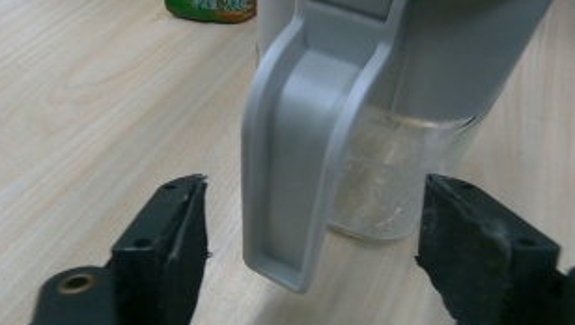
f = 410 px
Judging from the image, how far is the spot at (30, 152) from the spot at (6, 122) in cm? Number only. 2.6
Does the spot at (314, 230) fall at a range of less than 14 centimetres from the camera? Yes.
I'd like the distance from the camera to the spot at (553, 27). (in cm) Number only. 27.1
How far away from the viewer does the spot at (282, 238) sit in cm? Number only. 10.9
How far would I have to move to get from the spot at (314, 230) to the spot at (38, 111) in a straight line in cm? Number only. 16.5
